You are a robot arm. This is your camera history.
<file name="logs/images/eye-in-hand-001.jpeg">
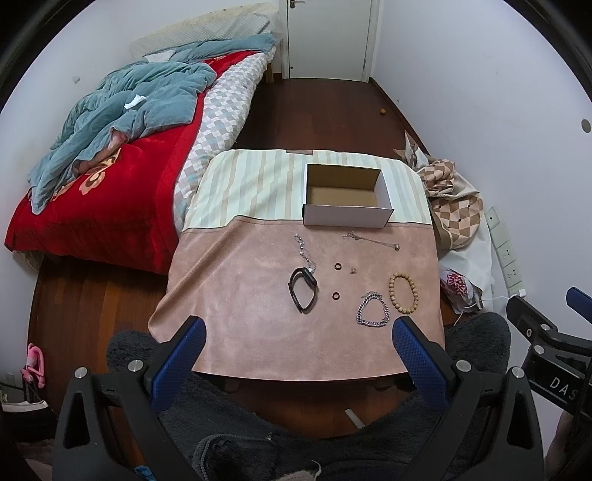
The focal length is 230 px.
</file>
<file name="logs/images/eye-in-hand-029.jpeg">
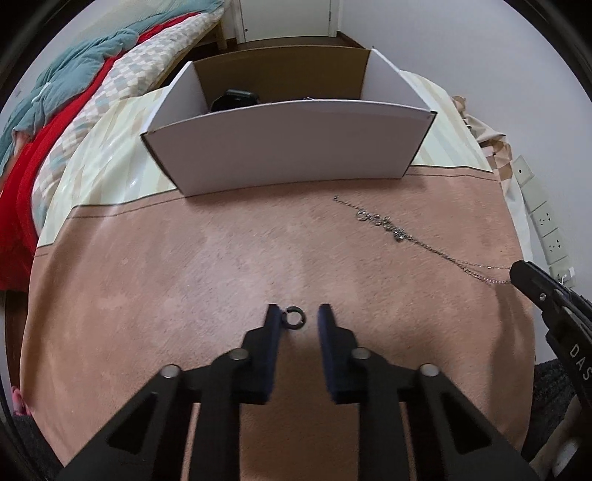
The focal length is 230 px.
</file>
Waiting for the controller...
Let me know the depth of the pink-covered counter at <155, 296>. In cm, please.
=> 13.2
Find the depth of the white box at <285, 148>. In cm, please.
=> 13.0
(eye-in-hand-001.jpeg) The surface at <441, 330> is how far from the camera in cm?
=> 36.7
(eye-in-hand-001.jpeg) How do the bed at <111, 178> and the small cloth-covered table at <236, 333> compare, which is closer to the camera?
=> small cloth-covered table
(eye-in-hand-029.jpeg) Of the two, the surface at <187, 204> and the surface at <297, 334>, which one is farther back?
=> surface at <187, 204>
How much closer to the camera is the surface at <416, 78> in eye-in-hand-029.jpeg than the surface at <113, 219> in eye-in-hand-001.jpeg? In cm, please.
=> 25.8
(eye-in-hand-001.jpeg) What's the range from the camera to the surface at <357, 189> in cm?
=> 52.6
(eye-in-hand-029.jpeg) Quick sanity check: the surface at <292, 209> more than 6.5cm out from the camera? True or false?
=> True
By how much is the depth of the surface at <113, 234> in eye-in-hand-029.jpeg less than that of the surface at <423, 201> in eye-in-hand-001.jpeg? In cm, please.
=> 36.3
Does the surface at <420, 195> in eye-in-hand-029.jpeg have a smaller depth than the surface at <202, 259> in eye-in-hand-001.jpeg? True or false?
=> True
